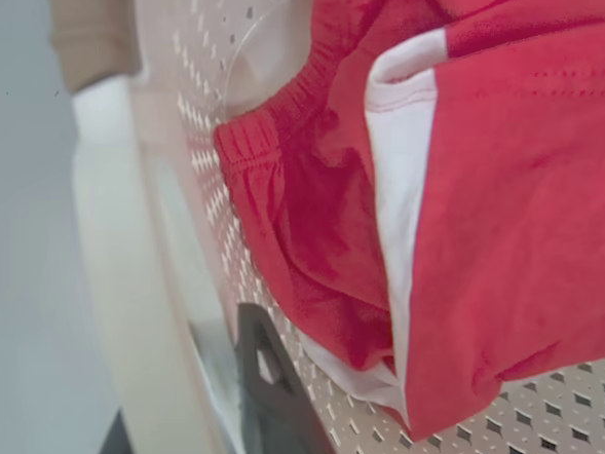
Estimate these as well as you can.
distance camera to pixel (280,281) ... 0.147 m
sensor-to-pixel (54,414) distance ... 0.313 m
pixel (453,399) range from camera ... 0.142 m
camera-to-pixel (544,340) distance ... 0.134 m
